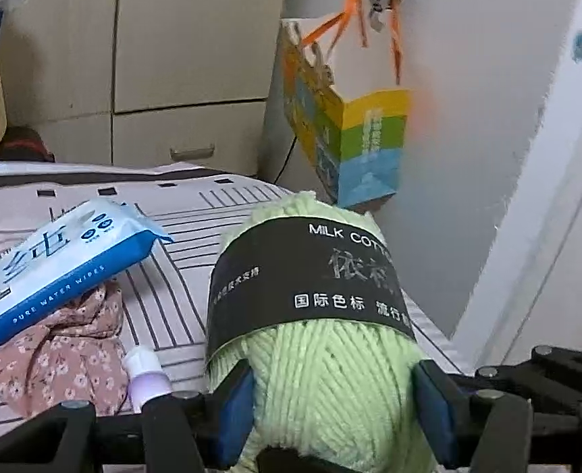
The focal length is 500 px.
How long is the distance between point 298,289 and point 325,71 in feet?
1.748

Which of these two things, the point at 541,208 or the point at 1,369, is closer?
the point at 1,369

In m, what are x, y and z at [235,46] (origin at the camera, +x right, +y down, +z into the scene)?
(-0.119, -0.390, 0.982)

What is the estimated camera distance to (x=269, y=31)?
3.285ft

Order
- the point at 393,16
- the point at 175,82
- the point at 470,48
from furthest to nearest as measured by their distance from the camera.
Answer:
the point at 175,82
the point at 393,16
the point at 470,48

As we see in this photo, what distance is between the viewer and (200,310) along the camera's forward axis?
0.953 ft

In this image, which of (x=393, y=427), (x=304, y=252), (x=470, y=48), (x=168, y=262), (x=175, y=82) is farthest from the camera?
(x=175, y=82)

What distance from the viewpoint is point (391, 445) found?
0.429 feet

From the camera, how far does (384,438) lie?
130 millimetres

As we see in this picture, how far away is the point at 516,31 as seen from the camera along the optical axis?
1.700ft

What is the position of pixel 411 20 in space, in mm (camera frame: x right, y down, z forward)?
(171, -319, 678)

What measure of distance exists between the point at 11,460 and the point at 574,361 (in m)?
0.178

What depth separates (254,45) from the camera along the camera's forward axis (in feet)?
3.290

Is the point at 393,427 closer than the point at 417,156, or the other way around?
the point at 393,427

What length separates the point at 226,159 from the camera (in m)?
1.132

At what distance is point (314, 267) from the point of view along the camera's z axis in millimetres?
155

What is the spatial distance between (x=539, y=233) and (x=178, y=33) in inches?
28.86

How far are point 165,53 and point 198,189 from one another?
0.601m

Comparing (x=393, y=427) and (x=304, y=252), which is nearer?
(x=393, y=427)

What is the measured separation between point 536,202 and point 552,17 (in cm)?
23.4

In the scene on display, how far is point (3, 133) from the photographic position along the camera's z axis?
68.5 centimetres

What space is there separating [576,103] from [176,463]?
59.8 centimetres

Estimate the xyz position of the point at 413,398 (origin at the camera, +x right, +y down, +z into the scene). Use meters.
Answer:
(0.034, 0.046, 0.135)
